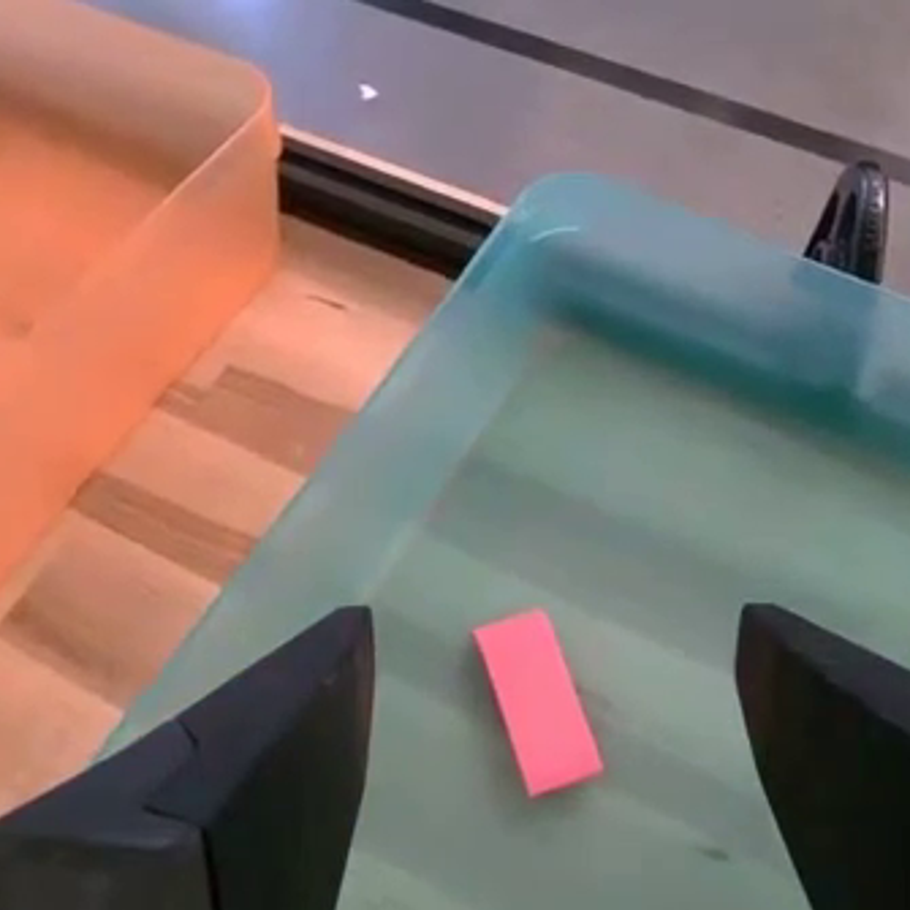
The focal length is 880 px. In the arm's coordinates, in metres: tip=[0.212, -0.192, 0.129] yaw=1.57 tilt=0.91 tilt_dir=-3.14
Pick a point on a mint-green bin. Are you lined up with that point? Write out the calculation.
Mint-green bin: pixel (680, 433)
Going straight down, the gripper lands at: (529, 848)
Offset right in the picture: about 0.054 m
Offset up in the picture: about 0.129 m
Picture right, in the arm's axes = (cos(yaw), sin(yaw)) = (cos(1.57), sin(1.57)) = (0.001, 1.000)
Picture up, in the arm's axes = (-sin(yaw), cos(yaw)) = (-1.000, 0.001)
Move = offset right * picture right + offset up * picture up = 0.054 * (0.001, 1.000) + 0.129 * (-1.000, 0.001) = (-0.129, 0.054) m
Target = tip + move = (0.212, -0.192) + (-0.129, 0.054) = (0.083, -0.138) m
Length of the move = sqrt((-0.129)^2 + 0.054^2) = 0.140 m
Lined up (within 0.02 m)? 0.140 >= 0.02, so no
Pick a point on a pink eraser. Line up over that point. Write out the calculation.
Pink eraser: pixel (555, 745)
Going straight down, the gripper lands at: (529, 848)
Offset right in the picture: about 0.007 m
Offset up in the picture: about 0.024 m
Picture right, in the arm's axes = (cos(yaw), sin(yaw)) = (cos(1.57), sin(1.57)) = (0.001, 1.000)
Picture up, in the arm's axes = (-sin(yaw), cos(yaw)) = (-1.000, 0.001)
Move = offset right * picture right + offset up * picture up = 0.007 * (0.001, 1.000) + 0.024 * (-1.000, 0.001) = (-0.024, 0.007) m
Target = tip + move = (0.212, -0.192) + (-0.024, 0.007) = (0.188, -0.185) m
Length of the move = sqrt((-0.024)^2 + 0.007^2) = 0.025 m
Lined up before the move (within 0.02 m)? 0.025 >= 0.02, so no
